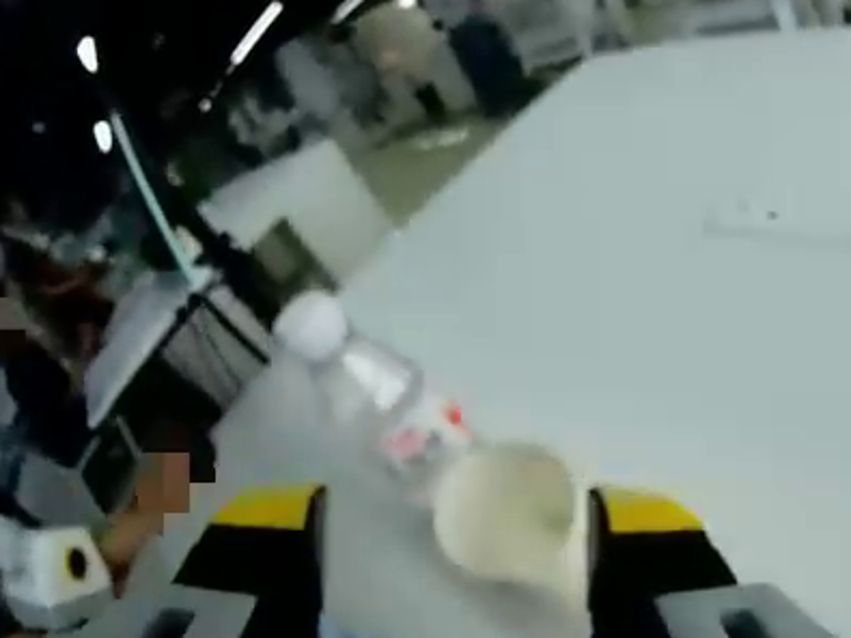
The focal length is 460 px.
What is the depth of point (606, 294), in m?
0.37
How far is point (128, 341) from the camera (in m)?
0.54
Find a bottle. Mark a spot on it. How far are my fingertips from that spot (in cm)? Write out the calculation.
Where the fingertips would meet: pixel (488, 476), depth ≈ 12.8 cm
Bottle: pixel (375, 395), depth ≈ 21.0 cm
Ahead = object depth - fingertip depth = 21.0 - 12.8 = 8.2 cm
Right of the fingertips ≈ -4.6 cm
Down from the fingertips ≈ -0.5 cm
Total distance = √(ahead² + right² + down²) = √(8.2² + (-4.6)² + (-0.5)²) = 9.4 cm
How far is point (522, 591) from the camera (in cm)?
21.8
